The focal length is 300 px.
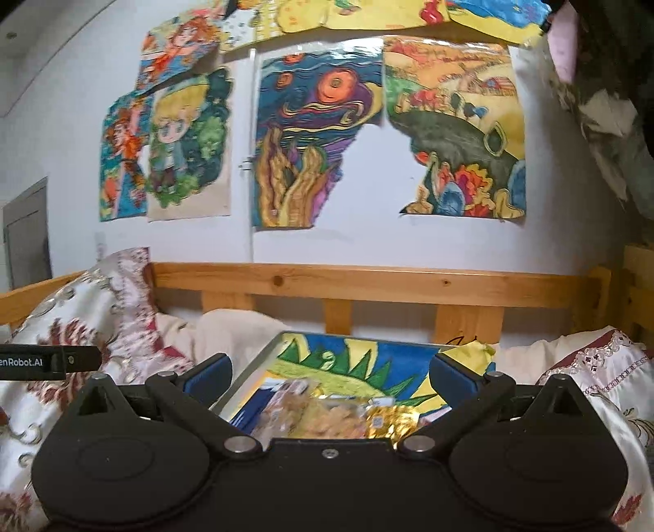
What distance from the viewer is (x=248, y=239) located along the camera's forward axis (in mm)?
604

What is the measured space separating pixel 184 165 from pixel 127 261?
251mm

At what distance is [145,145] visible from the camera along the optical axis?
2.050 ft

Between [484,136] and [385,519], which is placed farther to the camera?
[484,136]

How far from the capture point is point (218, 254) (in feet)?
2.06

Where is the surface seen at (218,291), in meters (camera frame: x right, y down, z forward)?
(-0.219, 0.016, 0.569)

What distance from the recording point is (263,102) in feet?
1.75

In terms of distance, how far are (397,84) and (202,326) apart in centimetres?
57.1

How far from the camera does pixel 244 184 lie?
0.58 metres

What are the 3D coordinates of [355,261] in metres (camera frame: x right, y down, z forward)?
(0.046, -0.040, 0.560)

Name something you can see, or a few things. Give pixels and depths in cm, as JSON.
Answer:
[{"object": "gold wrapper", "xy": [388, 418], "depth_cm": 32.2}, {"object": "blue packet", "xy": [254, 405], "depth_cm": 39.1}, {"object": "colourful painted board", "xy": [348, 360], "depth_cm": 47.6}, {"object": "wooden bed rail", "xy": [368, 280], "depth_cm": 49.0}]

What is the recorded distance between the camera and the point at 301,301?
1.777 feet

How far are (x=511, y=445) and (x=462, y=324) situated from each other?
1.498ft

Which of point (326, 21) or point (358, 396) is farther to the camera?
point (326, 21)

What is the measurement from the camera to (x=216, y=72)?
0.54m

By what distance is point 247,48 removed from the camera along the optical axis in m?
0.51

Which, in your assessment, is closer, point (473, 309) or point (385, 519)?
point (385, 519)
